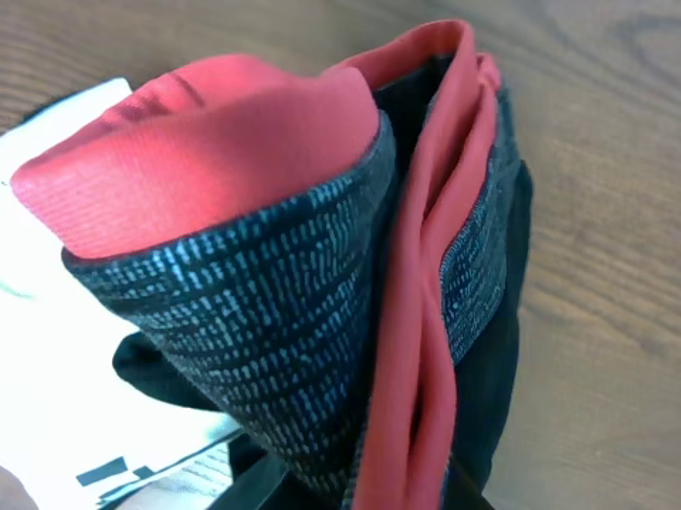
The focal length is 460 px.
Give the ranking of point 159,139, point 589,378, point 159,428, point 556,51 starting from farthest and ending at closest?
point 556,51, point 589,378, point 159,428, point 159,139

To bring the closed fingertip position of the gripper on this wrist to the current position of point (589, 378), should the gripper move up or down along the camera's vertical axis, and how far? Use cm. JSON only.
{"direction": "down", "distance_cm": 5.8}

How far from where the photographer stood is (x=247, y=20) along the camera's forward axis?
37.0 centimetres

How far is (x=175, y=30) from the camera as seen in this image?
14.56 inches

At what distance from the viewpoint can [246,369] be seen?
6.7 centimetres

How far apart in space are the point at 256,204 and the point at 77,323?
225 mm

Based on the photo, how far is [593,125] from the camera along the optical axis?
35.2 centimetres

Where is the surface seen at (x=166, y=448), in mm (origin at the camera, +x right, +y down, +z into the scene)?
(-89, 99, 242)

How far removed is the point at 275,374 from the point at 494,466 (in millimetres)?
311

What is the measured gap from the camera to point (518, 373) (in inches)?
12.96

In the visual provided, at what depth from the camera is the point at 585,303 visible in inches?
13.16

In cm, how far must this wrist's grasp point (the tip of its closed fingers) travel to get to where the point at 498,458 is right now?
27.5

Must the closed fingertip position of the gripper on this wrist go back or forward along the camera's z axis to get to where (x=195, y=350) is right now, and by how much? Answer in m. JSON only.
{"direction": "back", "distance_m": 0.028}

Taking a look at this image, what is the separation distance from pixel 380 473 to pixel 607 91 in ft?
1.300

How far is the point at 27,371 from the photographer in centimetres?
24.5

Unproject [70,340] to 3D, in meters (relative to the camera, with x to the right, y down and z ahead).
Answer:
(-0.137, 0.044, 0.244)

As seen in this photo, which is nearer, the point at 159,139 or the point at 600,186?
the point at 159,139

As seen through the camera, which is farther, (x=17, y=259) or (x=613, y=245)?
(x=613, y=245)

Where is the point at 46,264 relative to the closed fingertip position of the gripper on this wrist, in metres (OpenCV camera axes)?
(-0.159, -0.029, 0.155)

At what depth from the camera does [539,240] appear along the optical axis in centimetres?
34.2

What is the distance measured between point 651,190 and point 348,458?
1.240ft

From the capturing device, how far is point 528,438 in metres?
0.323

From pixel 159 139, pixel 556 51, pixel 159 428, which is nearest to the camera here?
pixel 159 139

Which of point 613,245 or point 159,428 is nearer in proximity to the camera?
point 159,428

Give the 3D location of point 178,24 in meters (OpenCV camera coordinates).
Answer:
(-0.127, -0.181, 0.371)

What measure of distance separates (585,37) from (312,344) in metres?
0.406
